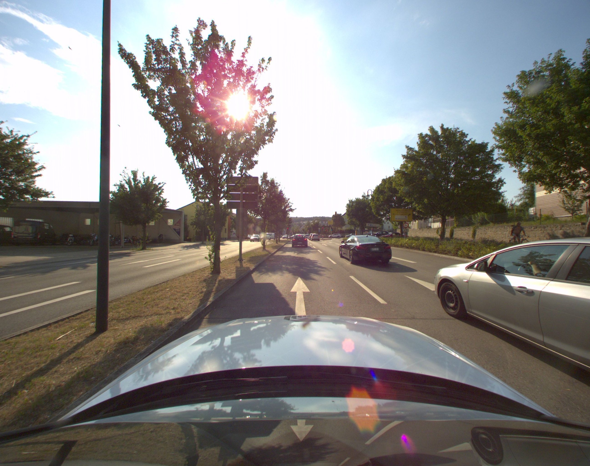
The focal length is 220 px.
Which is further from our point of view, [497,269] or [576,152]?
[576,152]

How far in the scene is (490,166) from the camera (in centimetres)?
1416

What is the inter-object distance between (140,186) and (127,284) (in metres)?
18.3

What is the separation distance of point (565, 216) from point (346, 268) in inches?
913

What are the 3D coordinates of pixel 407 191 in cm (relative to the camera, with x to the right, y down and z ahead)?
(792, -289, 1621)

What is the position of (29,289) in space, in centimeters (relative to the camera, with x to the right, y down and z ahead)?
(-766, 163, 626)

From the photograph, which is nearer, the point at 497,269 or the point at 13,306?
the point at 497,269

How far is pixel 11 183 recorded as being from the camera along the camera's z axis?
40.0 feet

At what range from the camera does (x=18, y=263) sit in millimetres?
12335

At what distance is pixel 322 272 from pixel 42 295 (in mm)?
8054

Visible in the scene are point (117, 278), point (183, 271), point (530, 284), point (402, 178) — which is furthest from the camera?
point (402, 178)

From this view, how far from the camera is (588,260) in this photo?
2164 millimetres

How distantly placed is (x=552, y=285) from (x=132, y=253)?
23779 millimetres

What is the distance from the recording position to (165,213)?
36.5 meters

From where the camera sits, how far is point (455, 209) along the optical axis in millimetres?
16996

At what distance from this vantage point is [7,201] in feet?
36.4

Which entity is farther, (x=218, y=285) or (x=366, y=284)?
(x=366, y=284)

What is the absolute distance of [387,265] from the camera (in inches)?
392

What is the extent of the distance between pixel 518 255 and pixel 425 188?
1635cm

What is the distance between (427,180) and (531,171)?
22.0 feet

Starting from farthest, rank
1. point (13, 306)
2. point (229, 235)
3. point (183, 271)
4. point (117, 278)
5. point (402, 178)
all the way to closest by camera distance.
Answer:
point (229, 235) > point (402, 178) > point (183, 271) > point (117, 278) > point (13, 306)

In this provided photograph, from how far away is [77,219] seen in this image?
124 ft

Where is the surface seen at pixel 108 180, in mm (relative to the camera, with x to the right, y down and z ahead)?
(-2900, -769, 3348)
